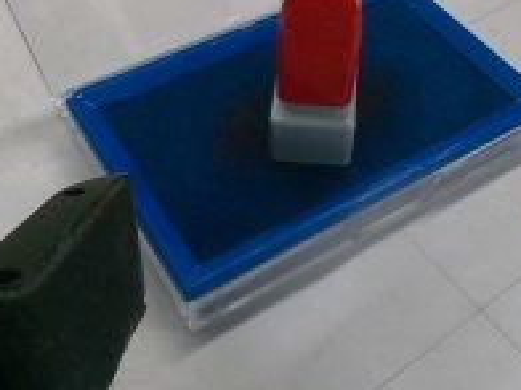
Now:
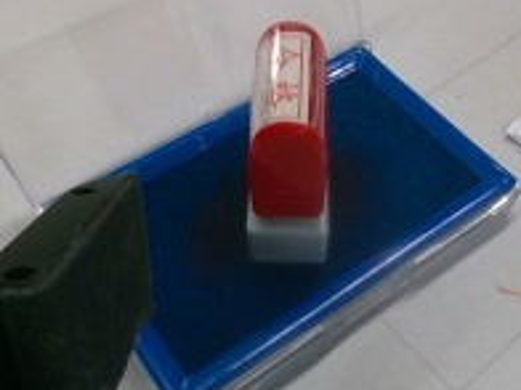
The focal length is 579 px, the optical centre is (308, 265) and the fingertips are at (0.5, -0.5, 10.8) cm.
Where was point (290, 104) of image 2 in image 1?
out of view
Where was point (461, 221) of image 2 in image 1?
[492, 139]
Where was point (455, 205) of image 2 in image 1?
[488, 122]
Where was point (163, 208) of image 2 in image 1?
[184, 107]
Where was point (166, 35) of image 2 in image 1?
out of view
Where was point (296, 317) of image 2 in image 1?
[315, 214]
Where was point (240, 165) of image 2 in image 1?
[265, 65]
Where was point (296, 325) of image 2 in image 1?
[315, 222]
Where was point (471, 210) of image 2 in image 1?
[504, 129]
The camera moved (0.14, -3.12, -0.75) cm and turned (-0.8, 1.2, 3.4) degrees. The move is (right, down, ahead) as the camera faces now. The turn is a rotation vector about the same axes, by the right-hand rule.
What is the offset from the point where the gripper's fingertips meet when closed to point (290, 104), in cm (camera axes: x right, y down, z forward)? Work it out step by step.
In image 1: out of view, so can't triangulate
Depth ≈ 13.9 cm
Right of the camera = (x - centre x) × depth / focal length = (290 - 308) × 13.9 / 579 = -0.4 cm
Down from the camera = (y - centre y) × depth / focal length = (104 - 265) × 13.9 / 579 = -3.9 cm
Offset = (right, down, depth) - fingertips = (-0.4, -3.9, 13.9) - (0.5, -0.5, 10.8) = (-0.9, -3.4, 3.1) cm
If I closed now, would that point be between the fingertips? no
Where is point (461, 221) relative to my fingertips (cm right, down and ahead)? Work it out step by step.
In image 1: (492, 139)
Lens distortion: small
Corrected for the turn = (492, 139) rotated by (0.8, -1.2, -3.4) degrees = (471, 121)
Shift in y = 121 - 221 = -100 px
Pixels from centre = 121 - 265 = -144 px
Depth = (focal length × move down - pixels from centre × move ahead) / shift = (579 × (-3.12) - (-144) × (-0.75)) / (-100) = (-1806.48 - 108) / (-100) = -1914.48 / (-100) = 19.1 cm
Right of the camera = (x - centre x) × depth / focal length = (461 - 308) × 19.1 / 579 = 5.0 cm
Down from the camera = (y - centre y) × depth / focal length = (221 - 265) × 19.1 / 579 = -1.5 cm
Offset = (right, down, depth) - fingertips = (5.0, -1.5, 19.1) - (0.5, -0.5, 10.8) = (4.5, -1.0, 8.3) cm
If I closed now, would that point be between the fingertips? no
